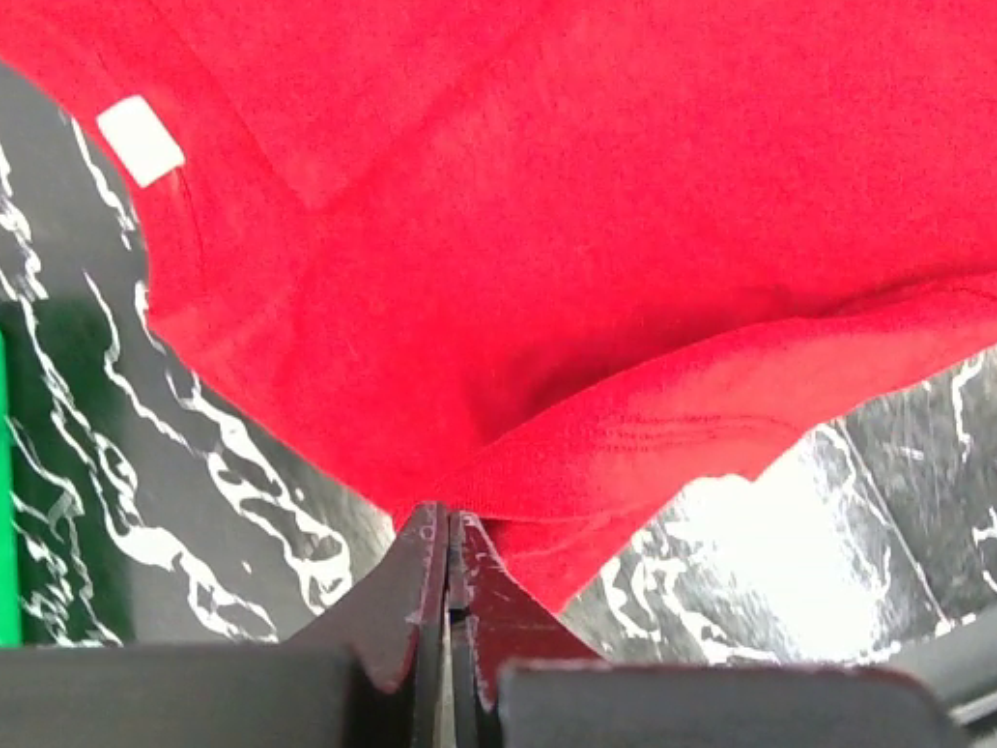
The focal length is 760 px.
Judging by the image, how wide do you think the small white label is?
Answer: 22 millimetres
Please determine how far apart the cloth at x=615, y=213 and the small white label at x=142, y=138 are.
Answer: 183 millimetres
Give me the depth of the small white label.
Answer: 289 millimetres
